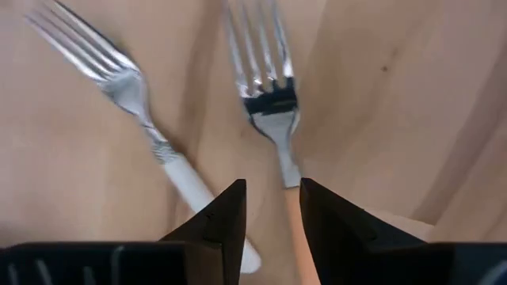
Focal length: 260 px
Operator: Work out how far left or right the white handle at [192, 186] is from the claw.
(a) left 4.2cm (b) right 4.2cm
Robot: a
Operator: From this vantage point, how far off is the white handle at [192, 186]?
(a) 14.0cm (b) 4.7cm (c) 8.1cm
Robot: a
